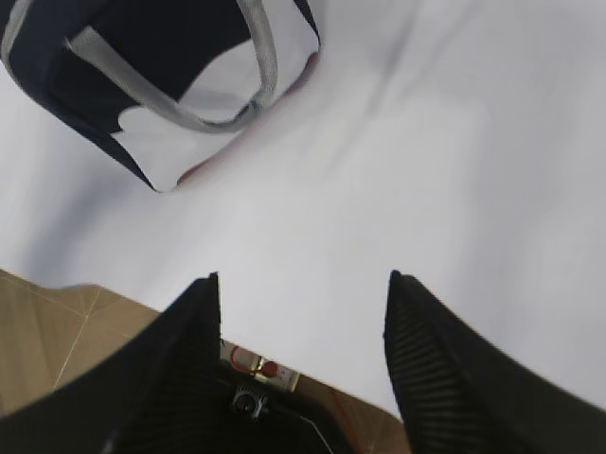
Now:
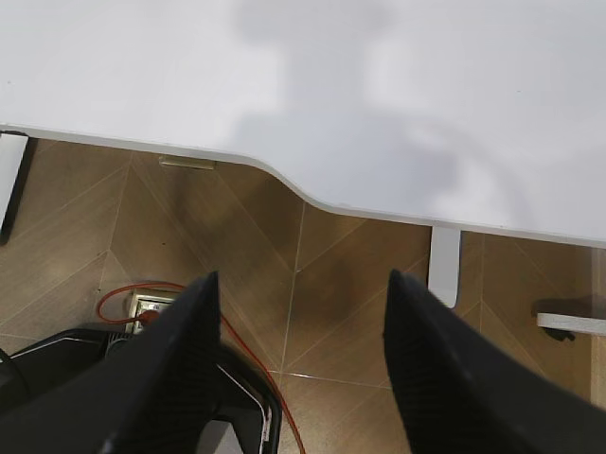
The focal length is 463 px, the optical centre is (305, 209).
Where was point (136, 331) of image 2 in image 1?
[259, 380]
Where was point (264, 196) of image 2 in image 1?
hidden
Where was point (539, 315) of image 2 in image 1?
out of view
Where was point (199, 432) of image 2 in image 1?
on the gripper
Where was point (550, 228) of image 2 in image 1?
out of view
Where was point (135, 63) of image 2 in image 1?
[320, 322]
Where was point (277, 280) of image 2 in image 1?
hidden
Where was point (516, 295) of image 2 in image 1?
out of view
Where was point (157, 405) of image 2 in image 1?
on the gripper
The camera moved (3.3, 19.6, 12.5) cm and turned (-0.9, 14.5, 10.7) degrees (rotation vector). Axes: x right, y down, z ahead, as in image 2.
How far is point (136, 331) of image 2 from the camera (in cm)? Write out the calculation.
Same point in image 1: (259, 380)
Lens distortion: small
With the camera's turn undone = (259, 380) rotated by (0.9, -14.5, -10.7) degrees = (171, 397)
Parallax in y = 397 - 331 = 66 px
Pixels from centre = 397 - 209 = 188 px
Depth = (focal length * move down - pixels from centre * move ahead) / parallax = (463 * 19.6 - 188 * 12.5) / 66 = (9074.8 - 2350) / 66 = 6724.8 / 66 = 101.9 cm
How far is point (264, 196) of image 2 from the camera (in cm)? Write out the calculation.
Same point in image 1: hidden, so can't triangulate
Depth: about 113.8 cm
